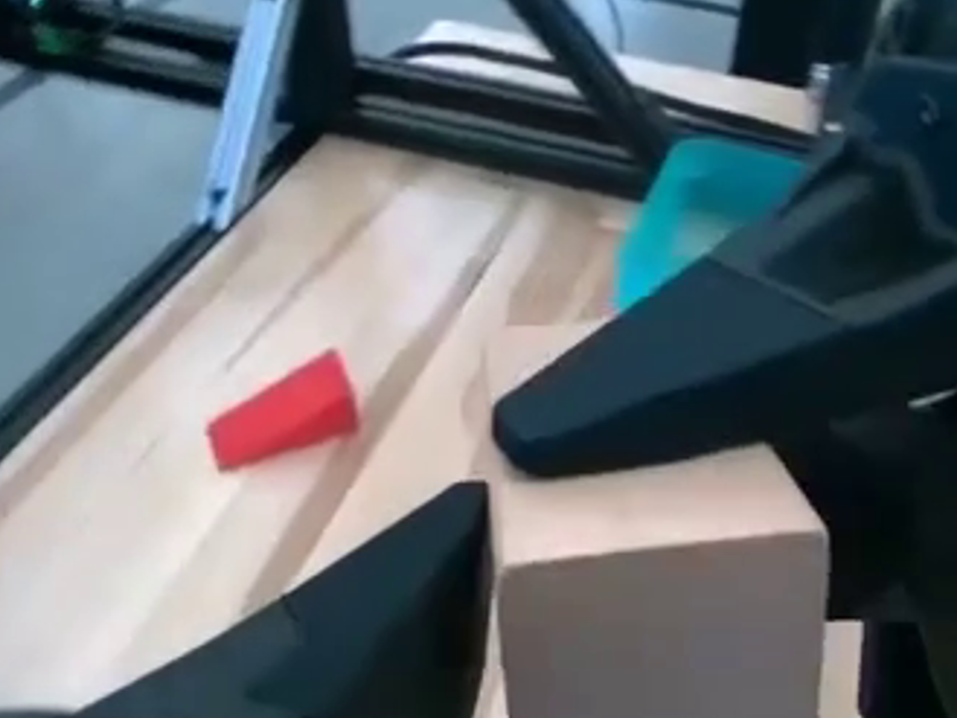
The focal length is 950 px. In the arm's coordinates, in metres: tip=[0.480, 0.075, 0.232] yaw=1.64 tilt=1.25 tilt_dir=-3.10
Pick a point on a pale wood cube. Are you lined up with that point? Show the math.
Pale wood cube: at (658, 617)
Going straight down, the gripper lands at: (702, 521)
Error right in the image ≈ -0.007 m
Error up in the image ≈ -0.020 m
Image right, in the arm's axes = (cos(yaw), sin(yaw)) = (cos(1.64), sin(1.64)) = (-0.069, 0.998)
Image up, in the arm's axes = (-sin(yaw), cos(yaw)) = (-0.998, -0.069)
Move = error right × image right + error up × image up = -0.007 × (-0.069, 0.998) + (-0.020) × (-0.998, -0.069) = (0.020, -0.006) m
New position = tip + move = (0.480, 0.075) + (0.020, -0.006) = (0.500, 0.069) m
Length of the move = √(0.020² + (-0.006)²) = 0.021 m
Lined up (within 0.02 m)? 0.021 ≥ 0.02, so no
